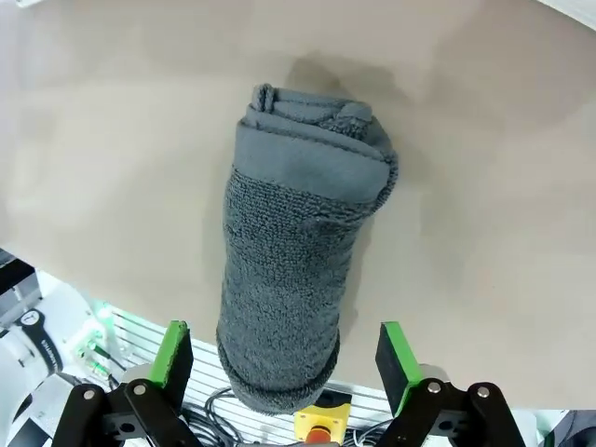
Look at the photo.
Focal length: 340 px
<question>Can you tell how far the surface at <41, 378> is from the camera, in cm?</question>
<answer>43.2 centimeters</answer>
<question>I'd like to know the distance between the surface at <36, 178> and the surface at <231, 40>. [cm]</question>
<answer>28.4 centimeters</answer>
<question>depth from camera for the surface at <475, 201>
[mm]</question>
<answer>185 millimeters</answer>
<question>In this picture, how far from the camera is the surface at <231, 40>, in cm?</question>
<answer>18.6 centimeters</answer>
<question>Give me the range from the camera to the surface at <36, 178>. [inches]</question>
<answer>11.7 inches</answer>
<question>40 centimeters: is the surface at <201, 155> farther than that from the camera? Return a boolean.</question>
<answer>false</answer>
